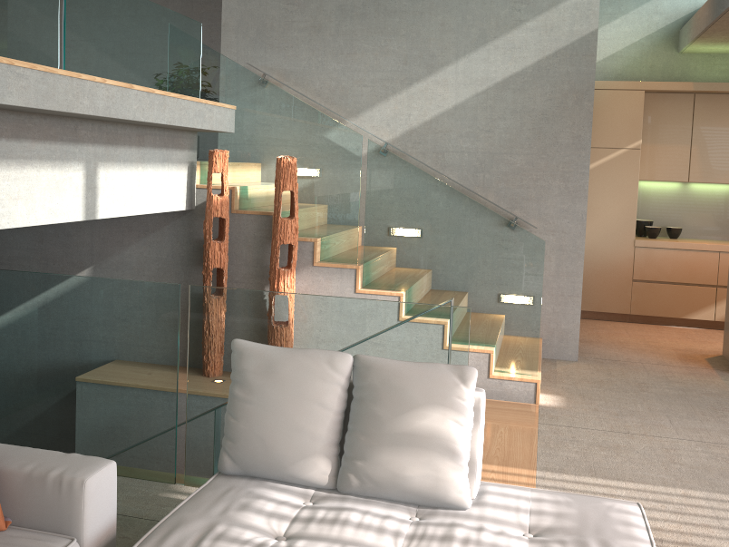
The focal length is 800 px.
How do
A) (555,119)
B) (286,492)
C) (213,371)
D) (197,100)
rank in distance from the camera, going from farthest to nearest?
(555,119) > (197,100) > (213,371) > (286,492)

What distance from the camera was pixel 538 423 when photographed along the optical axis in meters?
5.15

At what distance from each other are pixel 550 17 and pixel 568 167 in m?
1.25

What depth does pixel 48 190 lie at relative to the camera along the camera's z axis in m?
4.16

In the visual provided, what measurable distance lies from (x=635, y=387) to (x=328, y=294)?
7.89ft

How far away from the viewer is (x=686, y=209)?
29.5 feet

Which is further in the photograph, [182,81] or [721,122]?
[721,122]

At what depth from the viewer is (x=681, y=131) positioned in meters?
8.54

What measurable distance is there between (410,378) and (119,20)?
9.50 ft

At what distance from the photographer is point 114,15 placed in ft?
14.7

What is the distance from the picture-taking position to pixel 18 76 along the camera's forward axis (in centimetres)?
340

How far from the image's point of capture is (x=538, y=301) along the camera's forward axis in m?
5.55

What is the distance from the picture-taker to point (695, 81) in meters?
8.81

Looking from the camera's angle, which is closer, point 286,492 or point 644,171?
point 286,492

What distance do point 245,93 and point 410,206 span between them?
4.87ft

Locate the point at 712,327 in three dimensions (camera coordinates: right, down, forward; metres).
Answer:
(3.67, 0.56, 8.57)

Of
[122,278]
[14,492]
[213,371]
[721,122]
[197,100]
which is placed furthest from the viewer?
[721,122]

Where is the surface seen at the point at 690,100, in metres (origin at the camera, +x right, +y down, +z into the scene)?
(3.47, -1.84, 8.48)

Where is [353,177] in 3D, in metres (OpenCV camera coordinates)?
(-0.08, -0.69, 5.73)

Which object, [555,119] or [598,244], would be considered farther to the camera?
[598,244]

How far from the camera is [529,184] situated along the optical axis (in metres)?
6.75

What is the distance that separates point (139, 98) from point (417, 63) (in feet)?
10.1

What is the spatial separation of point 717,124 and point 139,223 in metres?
6.07
